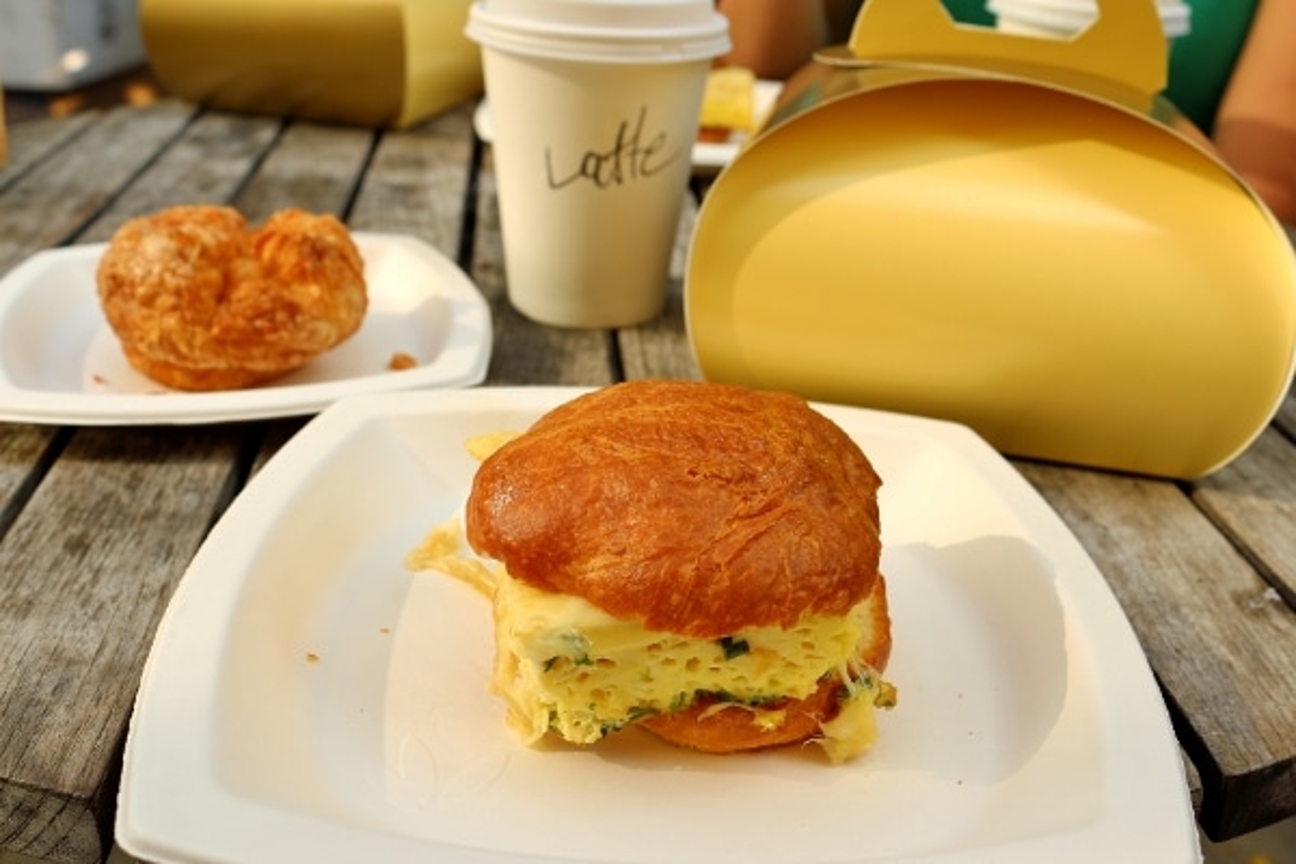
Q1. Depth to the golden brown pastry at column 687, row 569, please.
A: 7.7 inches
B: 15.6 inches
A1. B: 15.6 inches

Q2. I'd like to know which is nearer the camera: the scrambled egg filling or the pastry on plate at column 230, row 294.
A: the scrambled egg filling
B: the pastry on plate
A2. A: the scrambled egg filling

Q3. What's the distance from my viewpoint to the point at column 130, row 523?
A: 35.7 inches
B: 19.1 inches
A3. B: 19.1 inches

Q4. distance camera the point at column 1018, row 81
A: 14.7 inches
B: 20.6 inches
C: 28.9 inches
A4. B: 20.6 inches

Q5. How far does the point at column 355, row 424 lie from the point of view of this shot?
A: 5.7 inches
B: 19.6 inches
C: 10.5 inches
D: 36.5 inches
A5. B: 19.6 inches

